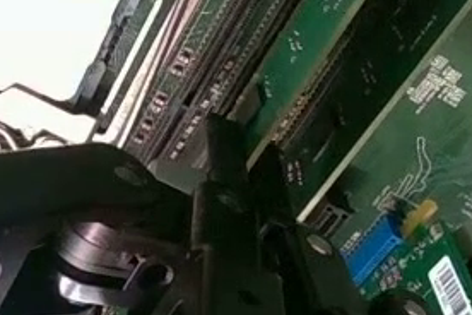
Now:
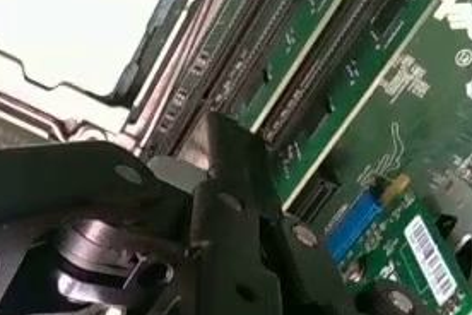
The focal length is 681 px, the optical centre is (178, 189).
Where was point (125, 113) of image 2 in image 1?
[91, 121]
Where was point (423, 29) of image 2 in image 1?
[460, 24]
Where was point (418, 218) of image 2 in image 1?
[446, 259]
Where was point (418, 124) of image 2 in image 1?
[449, 139]
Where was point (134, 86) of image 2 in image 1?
[101, 89]
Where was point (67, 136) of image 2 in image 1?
[23, 147]
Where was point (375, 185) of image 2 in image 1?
[394, 210]
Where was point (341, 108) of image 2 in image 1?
[353, 122]
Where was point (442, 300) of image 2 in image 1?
out of view
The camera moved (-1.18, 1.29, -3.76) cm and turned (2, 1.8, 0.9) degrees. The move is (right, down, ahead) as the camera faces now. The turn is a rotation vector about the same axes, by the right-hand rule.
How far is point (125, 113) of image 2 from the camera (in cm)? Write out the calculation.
Match in image 1: (91, 121)
Lens distortion: small
Without the rotation = (91, 121) rotated by (-2, -1.8, -0.9) degrees = (69, 146)
Parallax in x = 69 - 125 = -56 px
Pixels from centre = 69 - 178 = -109 px
Depth = (focal length * move right - pixels from centre * move ahead) / parallax = (681 * (-1.18) - (-109) * (-3.76)) / (-56) = (-803.58 - 409.84) / (-56) = -1213.42 / (-56) = 21.7 cm
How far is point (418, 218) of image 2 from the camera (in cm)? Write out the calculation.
Match in image 1: (446, 259)
Lens distortion: small
Without the rotation = (446, 259) rotated by (-2, -1.8, -0.9) degrees = (424, 278)
Parallax in y = 278 - 218 = 60 px
Pixels from centre = 278 - 189 = 89 px
Depth = (focal length * move down - pixels from centre * move ahead) / parallax = (681 * 1.29 - 89 * (-3.76)) / 60 = (878.49 - (-334.64)) / 60 = 1213.13 / 60 = 20.2 cm
